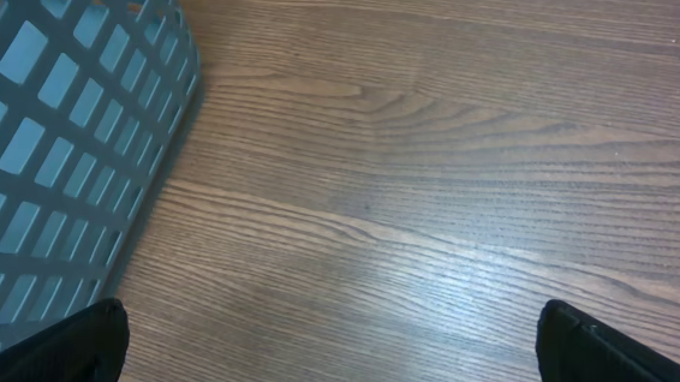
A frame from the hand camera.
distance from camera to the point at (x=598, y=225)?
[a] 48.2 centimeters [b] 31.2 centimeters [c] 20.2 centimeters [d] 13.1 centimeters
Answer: [b]
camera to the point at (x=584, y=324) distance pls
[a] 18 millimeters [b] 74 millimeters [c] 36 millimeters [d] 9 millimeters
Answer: [b]
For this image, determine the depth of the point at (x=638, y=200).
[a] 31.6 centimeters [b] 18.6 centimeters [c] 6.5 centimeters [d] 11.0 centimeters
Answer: [a]
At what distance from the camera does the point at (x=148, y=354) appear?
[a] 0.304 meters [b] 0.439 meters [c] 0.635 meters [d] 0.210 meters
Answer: [a]
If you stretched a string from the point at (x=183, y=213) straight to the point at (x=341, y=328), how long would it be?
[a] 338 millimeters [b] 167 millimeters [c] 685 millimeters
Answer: [b]
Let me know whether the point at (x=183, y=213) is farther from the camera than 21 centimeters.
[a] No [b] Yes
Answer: [b]
